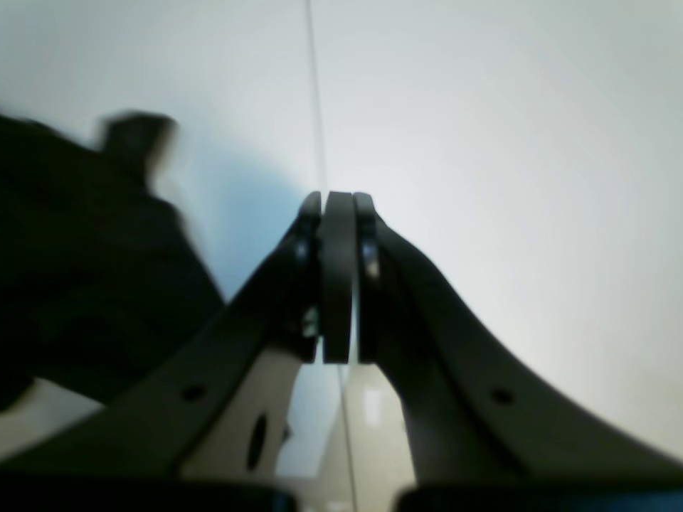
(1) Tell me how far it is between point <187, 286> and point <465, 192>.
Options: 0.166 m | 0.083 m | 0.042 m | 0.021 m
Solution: 0.166 m
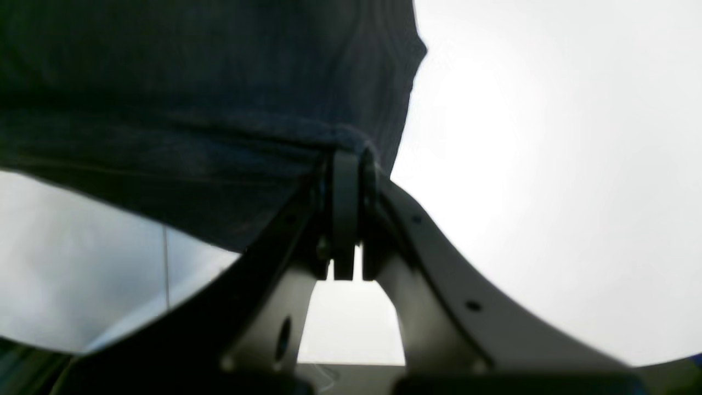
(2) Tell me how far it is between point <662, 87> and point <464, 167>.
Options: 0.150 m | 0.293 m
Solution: 0.150 m
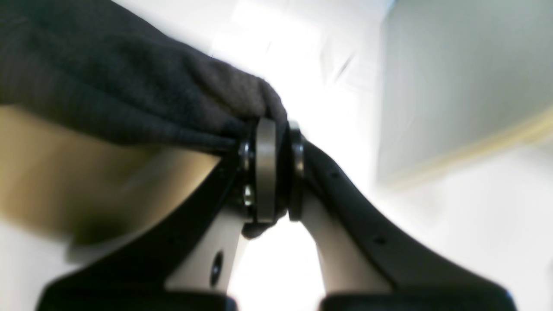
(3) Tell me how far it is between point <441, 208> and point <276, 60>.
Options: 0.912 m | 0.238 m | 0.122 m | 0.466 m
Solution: 0.466 m
